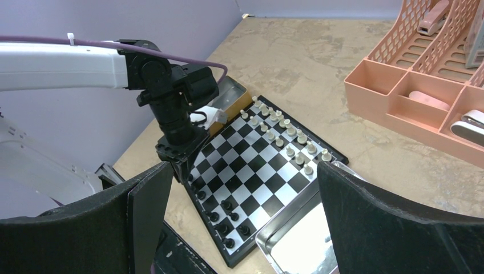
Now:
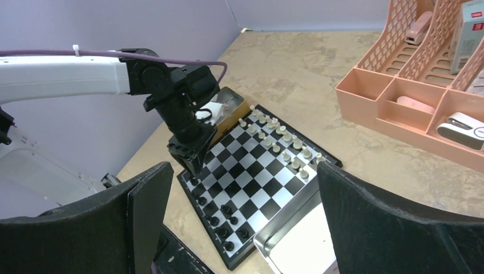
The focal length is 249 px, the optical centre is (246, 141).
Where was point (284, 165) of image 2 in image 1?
[288, 160]
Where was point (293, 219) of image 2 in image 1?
[296, 217]
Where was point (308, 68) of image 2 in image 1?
[313, 58]
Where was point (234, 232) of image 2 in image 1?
[235, 228]
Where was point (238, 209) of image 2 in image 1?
[239, 205]
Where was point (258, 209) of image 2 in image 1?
[260, 205]
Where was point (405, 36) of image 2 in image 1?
[418, 26]
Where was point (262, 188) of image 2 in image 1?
[264, 183]
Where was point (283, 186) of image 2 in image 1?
[286, 182]
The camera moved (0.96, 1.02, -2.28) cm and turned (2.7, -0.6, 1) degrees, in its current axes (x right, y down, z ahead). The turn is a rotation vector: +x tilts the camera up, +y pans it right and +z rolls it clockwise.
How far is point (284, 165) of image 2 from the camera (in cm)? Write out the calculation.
Match in image 1: (288, 160)
Lens distortion: small
Without the rotation = (288, 160) rotated by (-2.7, 0.6, -1) degrees = (291, 171)
Disparity in x = 291 - 284 = 7 px, too small to triangulate
Estimated depth ≈ 50.9 cm
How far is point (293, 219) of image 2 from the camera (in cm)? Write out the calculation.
Match in image 1: (296, 217)
Lens distortion: small
Without the rotation = (296, 217) rotated by (-2.7, 0.6, -1) degrees = (301, 229)
Disparity in y = 229 - 219 = 10 px
Pixels from centre = 229 - 141 = 88 px
Depth = (focal length × move down - pixels from centre × move ahead) / disparity = (249 × 1.02 - 88 × (-2.28)) / 10 = (253.98 - (-200.64)) / 10 = 454.62 / 10 = 45.5 cm
